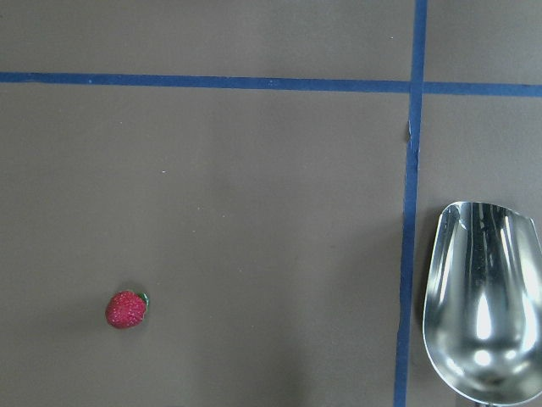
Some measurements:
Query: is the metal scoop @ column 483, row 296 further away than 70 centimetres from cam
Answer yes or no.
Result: No
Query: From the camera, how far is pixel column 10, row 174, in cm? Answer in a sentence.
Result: The distance from the camera to pixel column 10, row 174 is 35.9 centimetres.
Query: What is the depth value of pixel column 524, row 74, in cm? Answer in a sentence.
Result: Measured from the camera, pixel column 524, row 74 is 32.3 centimetres away.
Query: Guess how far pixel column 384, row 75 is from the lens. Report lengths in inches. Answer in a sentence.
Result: The distance from the camera to pixel column 384, row 75 is 13.1 inches.
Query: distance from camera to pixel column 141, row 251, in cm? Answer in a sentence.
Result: Pixel column 141, row 251 lies at roughly 34.8 centimetres from the camera.
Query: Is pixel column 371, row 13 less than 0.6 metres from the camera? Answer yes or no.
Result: Yes
